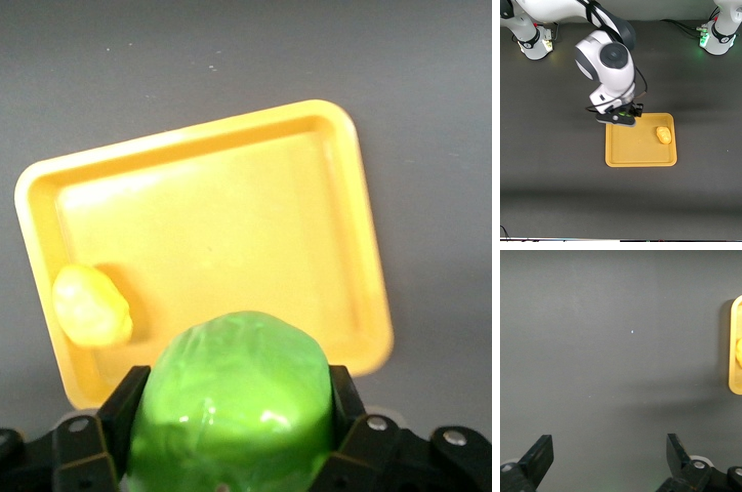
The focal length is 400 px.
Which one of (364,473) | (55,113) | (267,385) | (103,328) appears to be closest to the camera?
(364,473)

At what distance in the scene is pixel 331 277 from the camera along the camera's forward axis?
39.2 centimetres

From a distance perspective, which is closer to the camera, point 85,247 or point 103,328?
point 103,328

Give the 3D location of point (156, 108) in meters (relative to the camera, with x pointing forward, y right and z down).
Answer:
(0.389, -0.087, -0.135)

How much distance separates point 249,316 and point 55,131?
35.1cm

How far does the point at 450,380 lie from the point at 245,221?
0.265 metres

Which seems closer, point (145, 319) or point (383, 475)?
point (383, 475)

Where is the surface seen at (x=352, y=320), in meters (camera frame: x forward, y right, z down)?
(0.390, 0.106, 0.074)

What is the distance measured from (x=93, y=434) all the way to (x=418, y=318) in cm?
35.9

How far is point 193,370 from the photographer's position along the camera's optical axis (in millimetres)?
113

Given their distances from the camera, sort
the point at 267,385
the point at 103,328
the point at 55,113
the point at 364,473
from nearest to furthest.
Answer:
the point at 364,473 → the point at 267,385 → the point at 103,328 → the point at 55,113

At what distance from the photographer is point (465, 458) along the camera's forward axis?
93 millimetres

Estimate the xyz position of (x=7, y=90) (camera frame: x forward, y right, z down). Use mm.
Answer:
(396, -237, -154)

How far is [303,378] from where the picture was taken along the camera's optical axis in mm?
113

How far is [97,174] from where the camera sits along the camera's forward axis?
1.283 ft

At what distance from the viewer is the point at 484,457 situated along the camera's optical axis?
9.4 cm

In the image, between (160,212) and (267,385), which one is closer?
(267,385)

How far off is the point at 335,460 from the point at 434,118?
0.371 metres

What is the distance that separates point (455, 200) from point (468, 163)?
3.7 cm

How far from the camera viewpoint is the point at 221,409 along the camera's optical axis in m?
0.102

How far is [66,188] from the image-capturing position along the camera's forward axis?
40.1cm

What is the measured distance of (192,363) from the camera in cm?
11.5

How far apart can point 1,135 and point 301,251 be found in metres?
0.322
